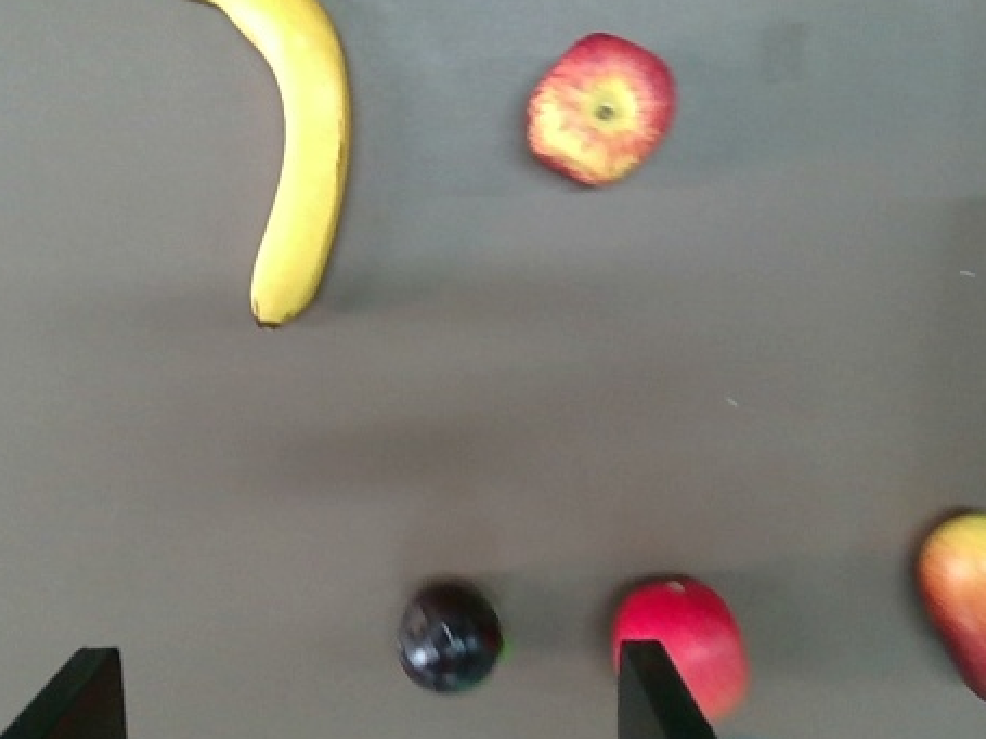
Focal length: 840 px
> Left or right: where is the banana near (271, 9) relative to the jaws? Tell me briefly.
Looks like left.
> Could you estimate how far the small red apple near (679, 612) is from the fingertips of the gripper? Roughly is fine. Tell me briefly.
It measures 35 centimeters.
